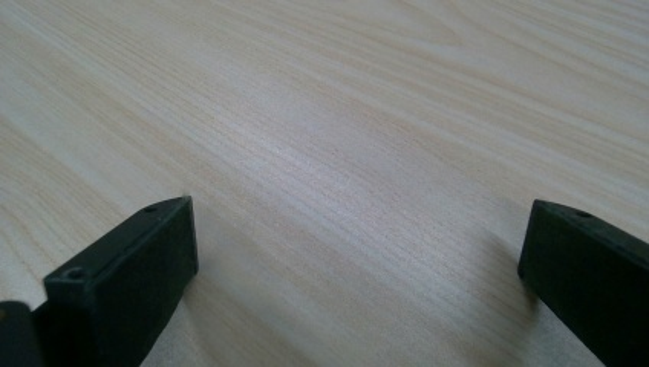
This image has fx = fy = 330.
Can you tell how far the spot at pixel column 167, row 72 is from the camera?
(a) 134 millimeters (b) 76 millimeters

(a)

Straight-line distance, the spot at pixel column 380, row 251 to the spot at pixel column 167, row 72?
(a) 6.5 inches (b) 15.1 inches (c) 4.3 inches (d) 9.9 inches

(c)

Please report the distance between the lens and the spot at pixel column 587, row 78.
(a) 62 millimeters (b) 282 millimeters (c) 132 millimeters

(c)

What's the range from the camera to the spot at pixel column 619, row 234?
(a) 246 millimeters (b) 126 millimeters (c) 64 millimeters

(c)

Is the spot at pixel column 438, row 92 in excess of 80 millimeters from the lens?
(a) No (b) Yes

(b)

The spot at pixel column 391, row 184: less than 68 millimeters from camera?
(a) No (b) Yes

(a)

